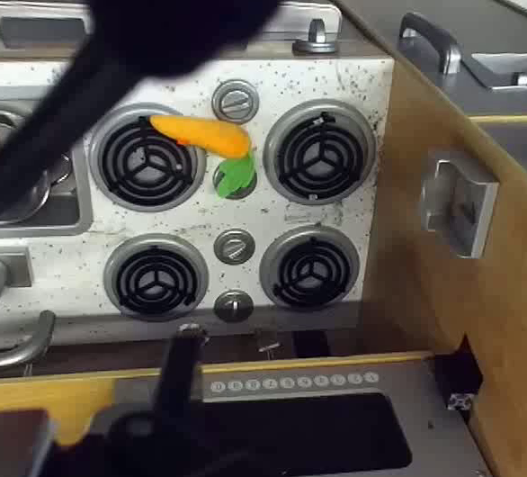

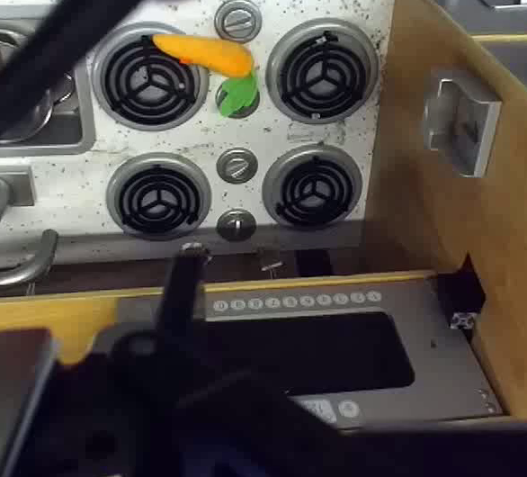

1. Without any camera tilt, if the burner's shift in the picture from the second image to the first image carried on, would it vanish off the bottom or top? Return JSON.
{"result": "bottom"}
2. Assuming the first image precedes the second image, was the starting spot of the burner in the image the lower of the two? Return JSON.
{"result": "yes"}
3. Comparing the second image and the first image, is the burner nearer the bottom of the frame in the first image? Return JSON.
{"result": "yes"}
